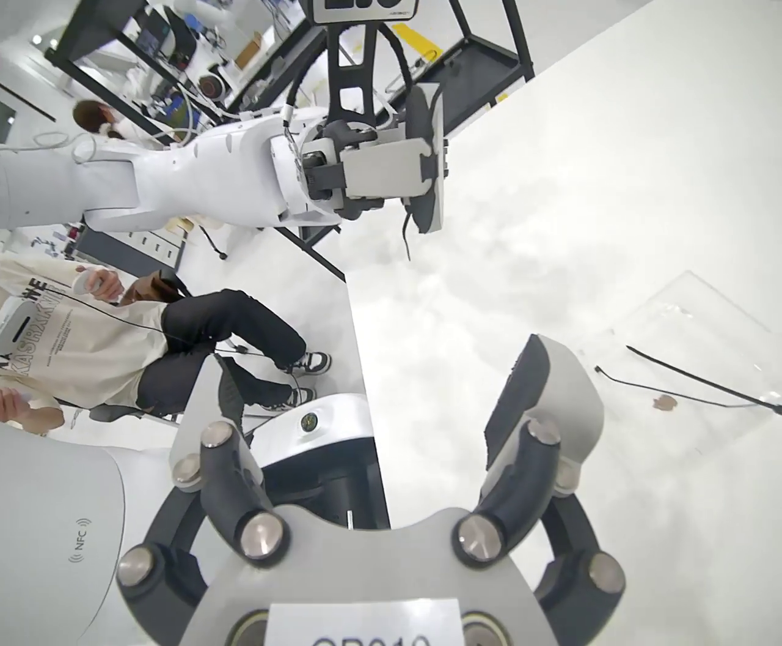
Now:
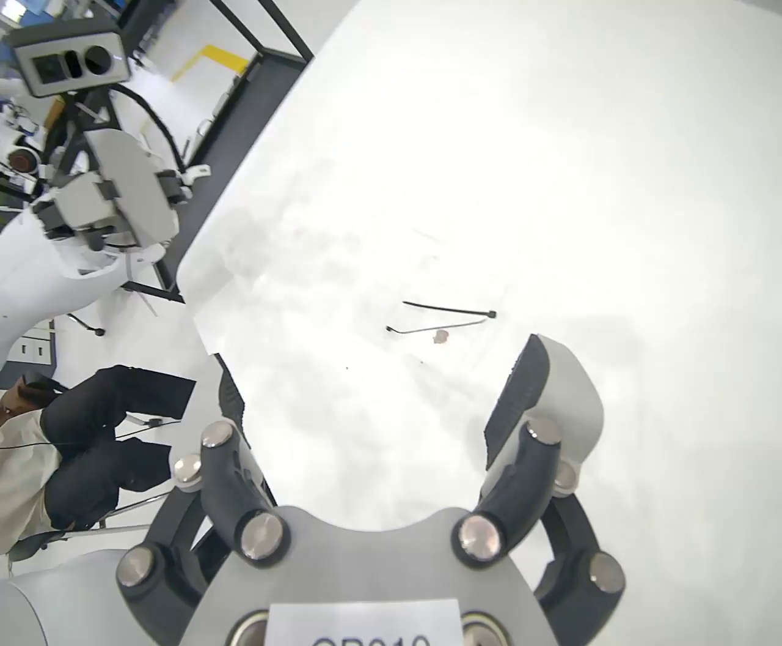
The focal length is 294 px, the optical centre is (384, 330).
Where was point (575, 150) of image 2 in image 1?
out of view
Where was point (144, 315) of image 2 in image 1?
[264, 255]
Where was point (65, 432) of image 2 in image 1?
[178, 329]
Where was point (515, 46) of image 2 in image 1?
out of view
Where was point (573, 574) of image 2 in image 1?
on the gripper
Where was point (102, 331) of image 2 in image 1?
[225, 256]
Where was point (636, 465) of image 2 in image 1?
out of view
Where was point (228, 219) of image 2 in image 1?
hidden
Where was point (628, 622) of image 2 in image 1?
out of view
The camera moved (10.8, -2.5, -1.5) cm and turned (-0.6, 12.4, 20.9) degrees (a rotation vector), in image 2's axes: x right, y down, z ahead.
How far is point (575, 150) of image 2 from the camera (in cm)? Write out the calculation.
In image 1: out of view, so can't triangulate
Depth ≈ 22.0 cm
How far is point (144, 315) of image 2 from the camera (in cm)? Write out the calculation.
In image 1: (264, 255)
Lens distortion: too large to triangulate
Depth ≈ 165.8 cm
